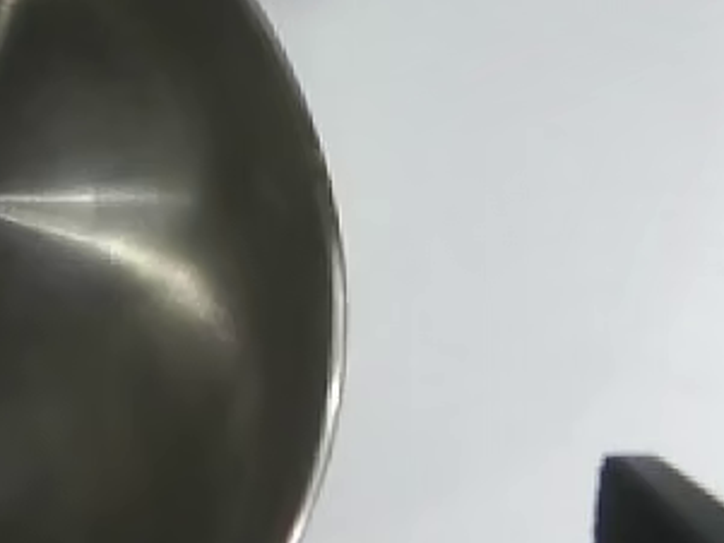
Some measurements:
**Question:** I want to know how far pixel (458, 75) is from the camera. [cm] Roughly is fine.
**Answer:** 29

**Question:** What depth would a depth sensor at the camera report for pixel (470, 472), in cm? Roughly is fine.
**Answer:** 31

**Question:** Need depth of pixel (585, 339) from the camera. [cm] Roughly is fine.
**Answer:** 30

**Question:** What's the distance from my viewpoint to pixel (419, 529), in cm? Roughly is fine.
**Answer:** 31

